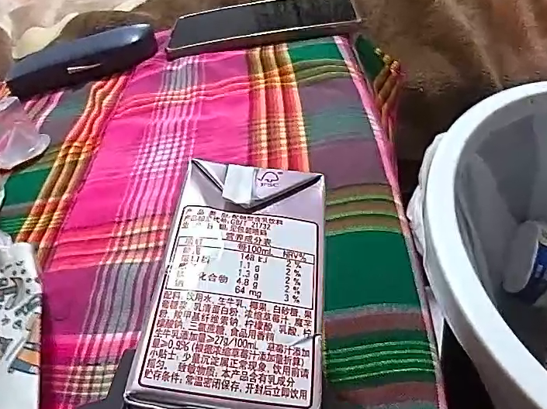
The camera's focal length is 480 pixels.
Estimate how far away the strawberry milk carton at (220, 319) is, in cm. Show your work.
Physical size ≈ 3.5 cm
Edges: (150, 311), (321, 332)
Apparent size = √((321 - 150)² + (332 - 311)²) = 172 px
Distance from the camera = focal length · physical size / apparent size = 480 · 3.5 / 172 = 9.8 cm
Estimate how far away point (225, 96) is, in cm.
29.5
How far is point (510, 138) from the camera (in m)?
0.222
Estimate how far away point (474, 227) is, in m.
0.218
